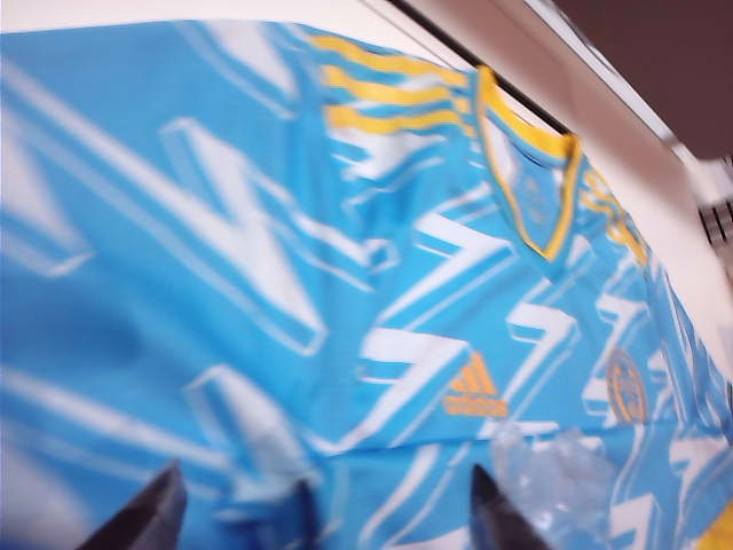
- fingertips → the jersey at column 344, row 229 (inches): 6
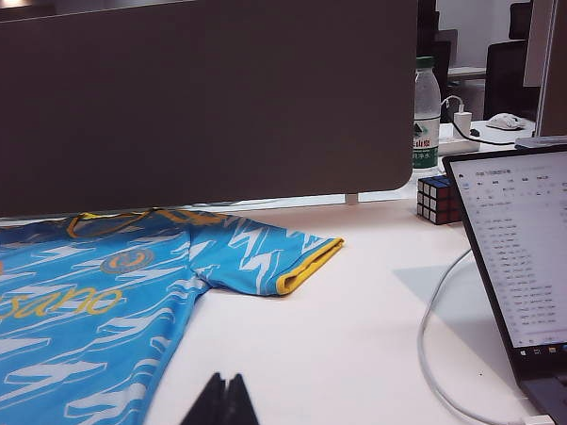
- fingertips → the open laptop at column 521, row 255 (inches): 14
